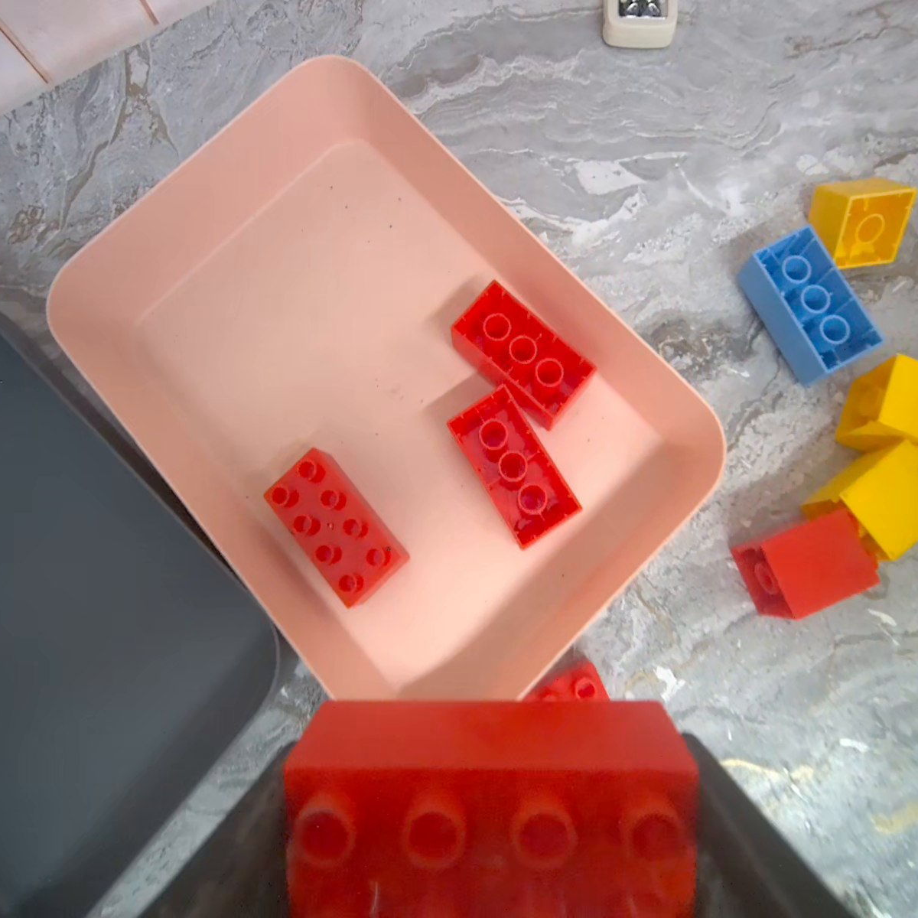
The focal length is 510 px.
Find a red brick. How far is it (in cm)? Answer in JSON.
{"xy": [489, 767], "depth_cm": 7.6}
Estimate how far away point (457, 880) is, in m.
0.075
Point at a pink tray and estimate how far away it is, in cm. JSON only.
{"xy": [286, 318], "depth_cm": 26.8}
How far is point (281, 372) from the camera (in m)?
0.263
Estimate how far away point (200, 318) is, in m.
0.270
